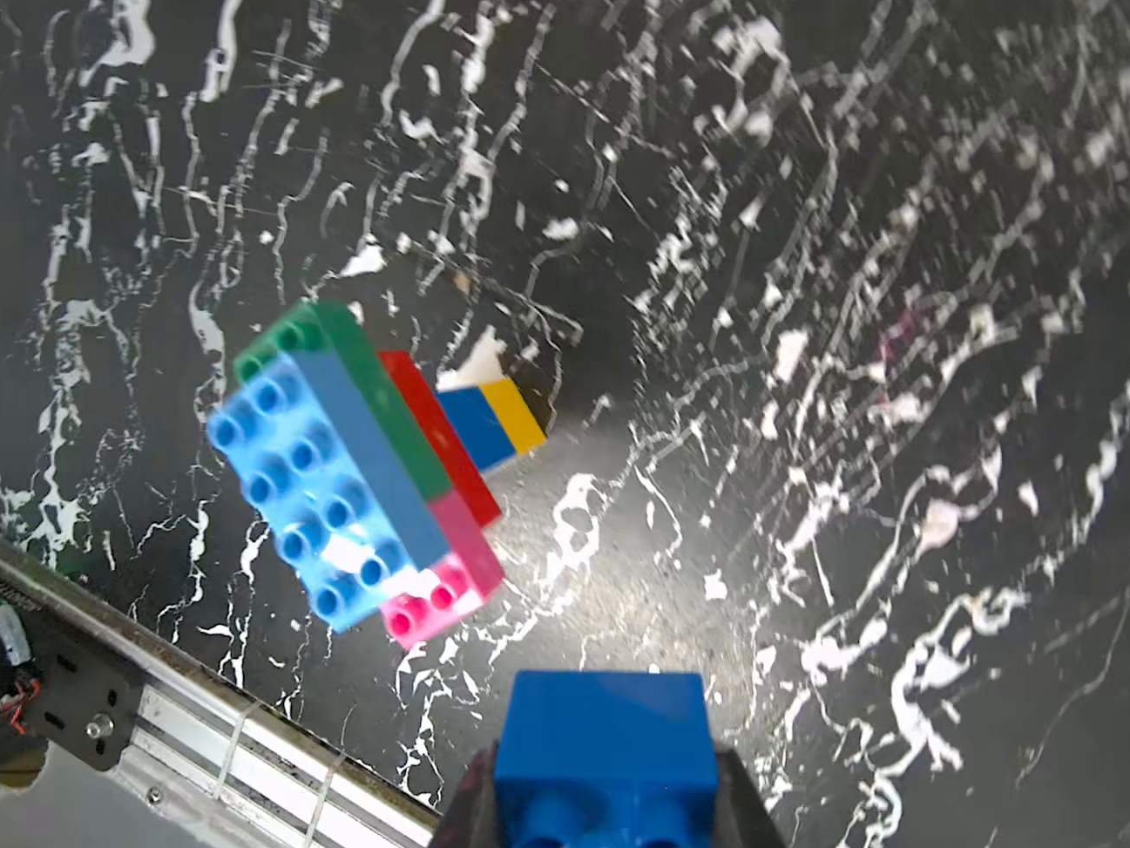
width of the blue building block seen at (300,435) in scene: 4 cm
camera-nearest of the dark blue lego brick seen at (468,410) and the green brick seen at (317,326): the green brick
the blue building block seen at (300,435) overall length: 6 cm
